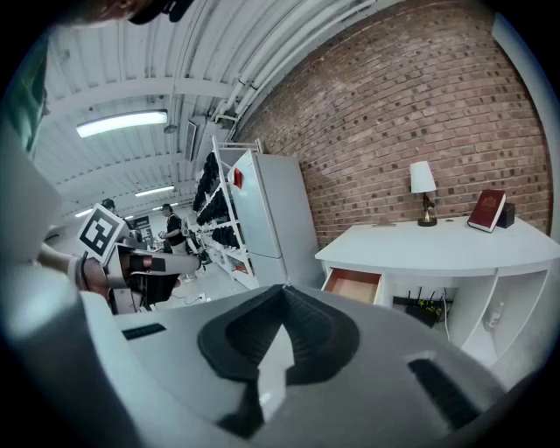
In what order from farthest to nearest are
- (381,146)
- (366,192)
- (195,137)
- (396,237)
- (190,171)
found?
(190,171) > (195,137) > (366,192) > (381,146) > (396,237)

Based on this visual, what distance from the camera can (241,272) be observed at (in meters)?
1.961

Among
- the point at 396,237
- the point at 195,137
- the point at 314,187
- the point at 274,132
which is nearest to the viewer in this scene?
the point at 396,237

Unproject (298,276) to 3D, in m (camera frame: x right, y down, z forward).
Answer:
(0.161, 0.492, 1.111)

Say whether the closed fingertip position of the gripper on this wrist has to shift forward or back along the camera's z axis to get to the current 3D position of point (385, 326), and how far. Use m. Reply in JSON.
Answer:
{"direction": "back", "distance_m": 0.065}

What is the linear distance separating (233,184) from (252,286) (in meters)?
1.214

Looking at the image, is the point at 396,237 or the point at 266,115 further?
the point at 266,115

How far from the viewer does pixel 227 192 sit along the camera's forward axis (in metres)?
1.293

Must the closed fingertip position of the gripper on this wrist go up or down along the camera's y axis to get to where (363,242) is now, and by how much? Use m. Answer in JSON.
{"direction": "down", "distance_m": 0.077}

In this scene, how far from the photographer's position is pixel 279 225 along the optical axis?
1022 millimetres

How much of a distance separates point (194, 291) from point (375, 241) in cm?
282.7

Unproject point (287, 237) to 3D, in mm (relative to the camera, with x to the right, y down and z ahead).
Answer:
(56, 139, 1063)

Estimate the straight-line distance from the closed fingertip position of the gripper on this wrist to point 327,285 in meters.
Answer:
0.722

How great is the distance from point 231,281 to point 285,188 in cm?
207.1

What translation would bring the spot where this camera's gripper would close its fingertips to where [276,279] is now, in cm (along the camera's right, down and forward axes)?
(-3.3, 46.5, 99.4)

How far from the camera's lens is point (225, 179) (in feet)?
4.675

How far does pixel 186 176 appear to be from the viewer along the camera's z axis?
12.347 feet

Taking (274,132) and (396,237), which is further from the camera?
(274,132)

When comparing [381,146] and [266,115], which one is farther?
[266,115]

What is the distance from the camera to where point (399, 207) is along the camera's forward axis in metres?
0.765

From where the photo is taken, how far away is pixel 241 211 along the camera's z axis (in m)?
1.213

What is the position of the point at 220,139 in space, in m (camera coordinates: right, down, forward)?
(-1.108, -1.484, 2.083)

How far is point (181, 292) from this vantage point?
2.028 m

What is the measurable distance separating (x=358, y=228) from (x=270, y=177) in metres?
0.800

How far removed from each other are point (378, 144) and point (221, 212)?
5.118 ft

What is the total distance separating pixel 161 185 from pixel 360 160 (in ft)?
17.868

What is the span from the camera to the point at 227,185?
1.320 metres
